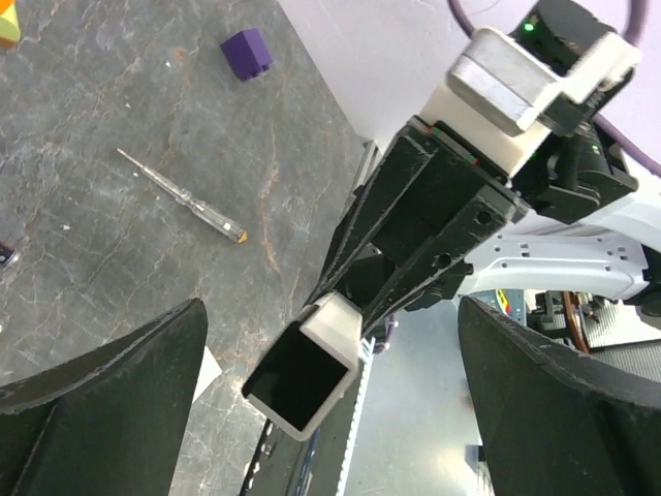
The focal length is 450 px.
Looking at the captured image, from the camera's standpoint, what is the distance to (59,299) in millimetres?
270

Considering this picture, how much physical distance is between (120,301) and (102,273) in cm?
2.2

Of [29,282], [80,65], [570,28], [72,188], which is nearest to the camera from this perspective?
[570,28]

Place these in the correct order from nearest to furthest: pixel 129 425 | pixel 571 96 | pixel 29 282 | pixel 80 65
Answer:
1. pixel 129 425
2. pixel 571 96
3. pixel 29 282
4. pixel 80 65

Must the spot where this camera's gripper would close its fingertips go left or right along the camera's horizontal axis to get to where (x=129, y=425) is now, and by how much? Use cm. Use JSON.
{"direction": "left", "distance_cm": 4.1}

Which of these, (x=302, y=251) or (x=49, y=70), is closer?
(x=49, y=70)

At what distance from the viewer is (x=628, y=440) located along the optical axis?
6.0cm

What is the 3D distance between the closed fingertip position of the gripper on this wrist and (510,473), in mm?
72

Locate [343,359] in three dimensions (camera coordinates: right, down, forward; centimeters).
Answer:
(0.4, 3.2, 12.9)

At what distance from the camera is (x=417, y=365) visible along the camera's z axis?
67.9 centimetres

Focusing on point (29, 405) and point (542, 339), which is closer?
point (29, 405)

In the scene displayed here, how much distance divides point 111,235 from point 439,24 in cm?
51.4

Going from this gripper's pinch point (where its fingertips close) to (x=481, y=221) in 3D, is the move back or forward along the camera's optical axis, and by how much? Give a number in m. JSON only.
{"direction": "forward", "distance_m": 0.078}

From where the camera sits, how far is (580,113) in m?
0.18

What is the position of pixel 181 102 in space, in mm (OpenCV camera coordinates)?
(-134, -130, 400)

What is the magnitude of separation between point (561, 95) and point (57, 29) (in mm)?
330

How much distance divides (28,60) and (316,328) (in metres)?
0.29

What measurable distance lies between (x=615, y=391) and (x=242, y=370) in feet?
1.12

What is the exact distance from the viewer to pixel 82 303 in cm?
28.1

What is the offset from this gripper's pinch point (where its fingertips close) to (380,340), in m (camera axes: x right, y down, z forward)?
(0.067, 0.104, 0.445)

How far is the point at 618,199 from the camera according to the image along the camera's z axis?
327mm

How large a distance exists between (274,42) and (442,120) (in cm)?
40.9

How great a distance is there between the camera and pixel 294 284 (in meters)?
0.47

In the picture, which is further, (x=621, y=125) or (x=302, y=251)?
(x=621, y=125)

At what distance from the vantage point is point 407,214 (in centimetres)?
25.9

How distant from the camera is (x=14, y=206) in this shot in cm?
26.2

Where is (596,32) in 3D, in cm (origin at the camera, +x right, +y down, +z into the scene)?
(14.3, -11.6, 23.6)
